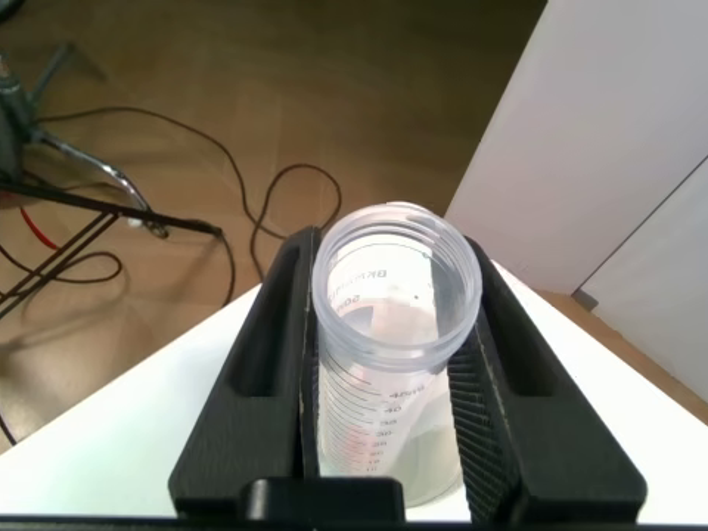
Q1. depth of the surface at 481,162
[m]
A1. Around 0.98 m.

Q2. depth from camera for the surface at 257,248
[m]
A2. Maybe 1.24 m.

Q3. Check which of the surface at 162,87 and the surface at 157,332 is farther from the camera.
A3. The surface at 162,87, by depth.

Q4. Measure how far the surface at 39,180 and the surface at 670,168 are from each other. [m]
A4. Somewhere around 1.48 m.

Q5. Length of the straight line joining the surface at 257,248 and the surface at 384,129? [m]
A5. I'd say 0.68 m.

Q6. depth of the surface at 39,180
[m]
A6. It's about 1.22 m away.

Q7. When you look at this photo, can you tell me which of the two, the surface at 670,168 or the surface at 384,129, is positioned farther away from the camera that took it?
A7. The surface at 384,129 is further away.

